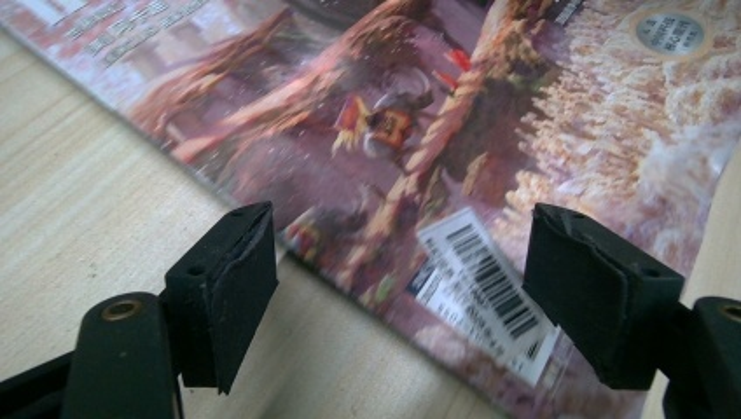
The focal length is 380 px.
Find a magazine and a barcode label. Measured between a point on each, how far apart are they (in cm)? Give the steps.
Magazine: pixel (408, 117), depth ≈ 12.2 cm
Barcode label: pixel (472, 292), depth ≈ 10.1 cm
Difference across the image ≈ 5.4 cm
Depth difference = 12.2 − 10.1 = 2.1 cm
Total distance = √(difference across the image² + depth difference²) = √(5.4² + 2.1²) = 5.8 cm
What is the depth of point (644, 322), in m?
0.07
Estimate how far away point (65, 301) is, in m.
0.10
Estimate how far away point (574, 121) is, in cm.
12.7
